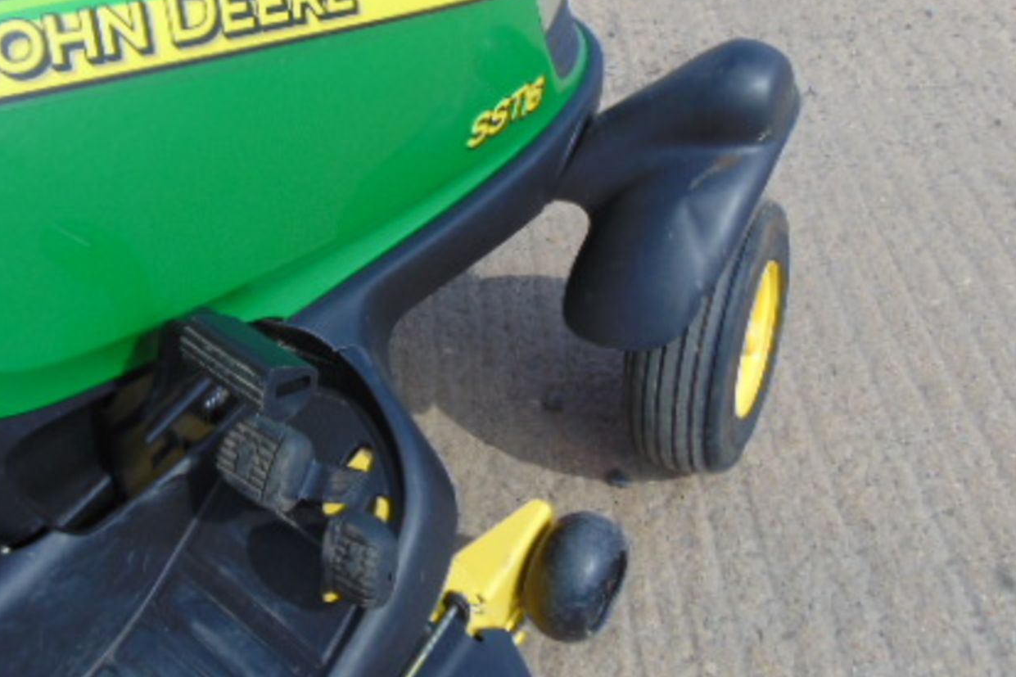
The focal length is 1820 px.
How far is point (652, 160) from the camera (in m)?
2.03
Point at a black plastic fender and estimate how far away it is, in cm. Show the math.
Location: (672, 191)
Opposite edges: (590, 338), (754, 42)
Size in the image = √((754 − 590)² + (338 − 42)²) = 338 px
True size ≈ 37.0 cm
Depth = focal length × true size / size in the image = 1820 × 37.0 / 338 = 199.2 cm
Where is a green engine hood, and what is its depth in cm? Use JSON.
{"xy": [111, 60], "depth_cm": 156.3}
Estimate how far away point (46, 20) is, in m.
1.53
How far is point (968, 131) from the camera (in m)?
2.72
